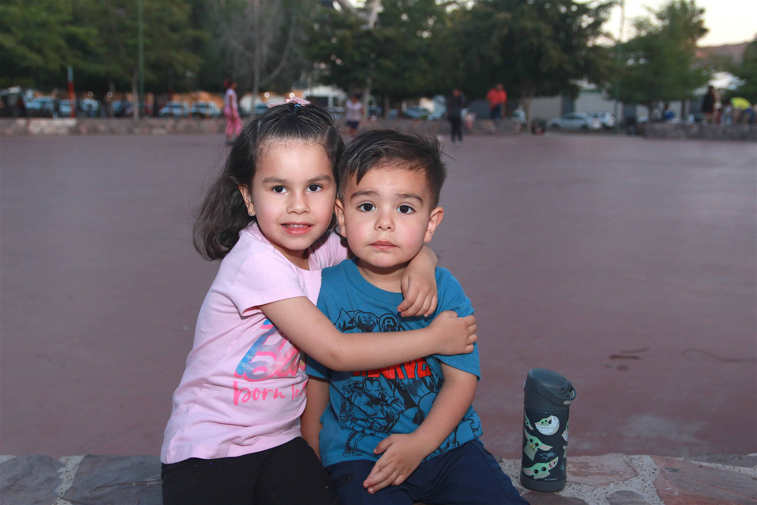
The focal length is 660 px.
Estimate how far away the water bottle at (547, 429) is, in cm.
182.7
